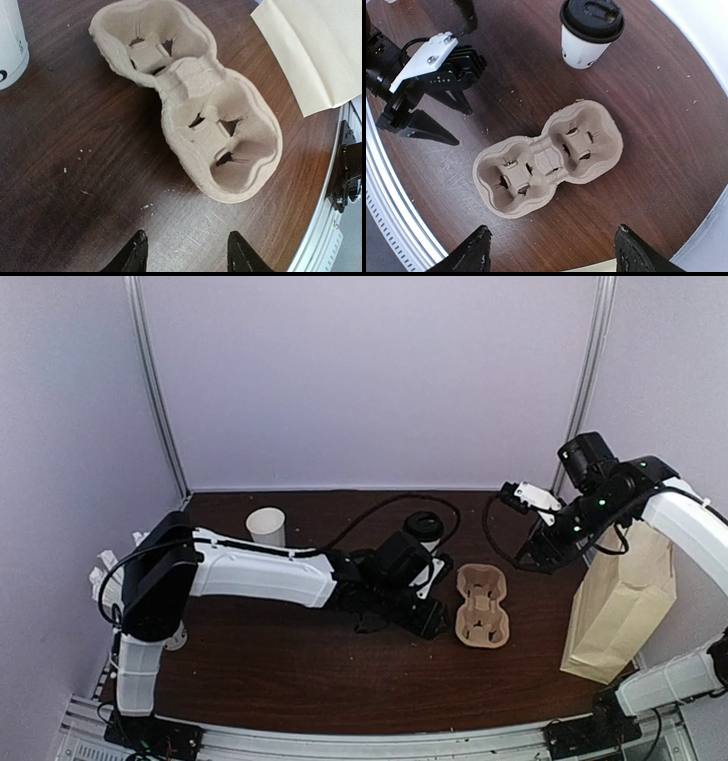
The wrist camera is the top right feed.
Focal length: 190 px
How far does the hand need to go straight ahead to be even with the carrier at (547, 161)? About 157 millimeters, forward only.
